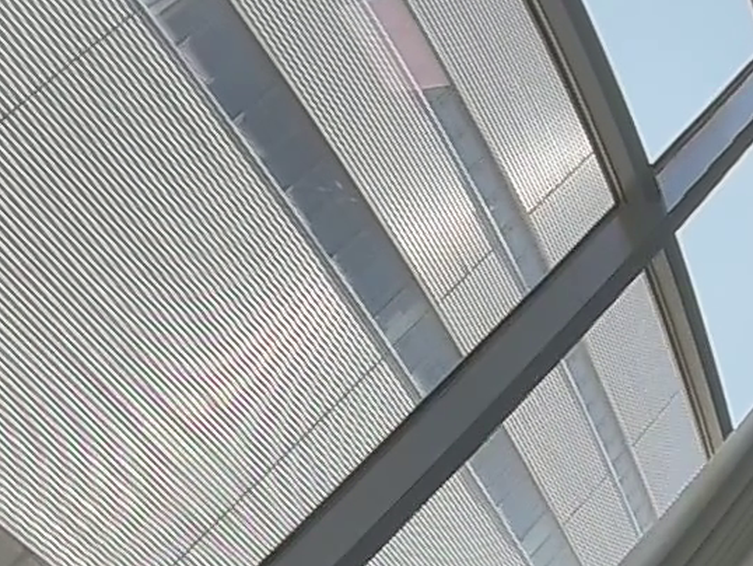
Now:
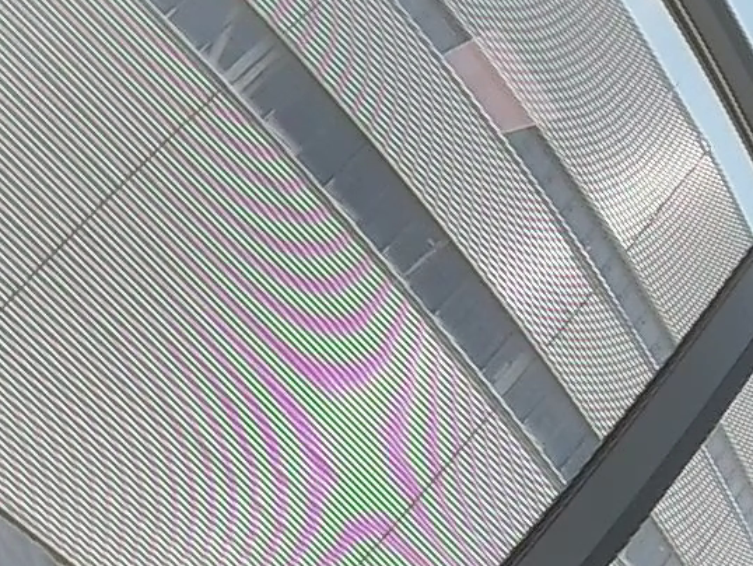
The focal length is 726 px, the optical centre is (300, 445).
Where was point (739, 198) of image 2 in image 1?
[577, 187]
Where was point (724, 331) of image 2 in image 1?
[542, 317]
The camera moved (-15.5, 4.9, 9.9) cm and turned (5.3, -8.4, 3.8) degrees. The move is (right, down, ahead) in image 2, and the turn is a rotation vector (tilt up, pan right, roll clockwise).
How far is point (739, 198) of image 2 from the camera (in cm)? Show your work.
Match in image 1: (577, 187)
Lens distortion: too large to triangulate
Depth by eye ≈ 150.9 cm
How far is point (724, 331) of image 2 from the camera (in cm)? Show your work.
Match in image 1: (542, 317)
Lens distortion: too large to triangulate
Depth by eye ≈ 145.9 cm
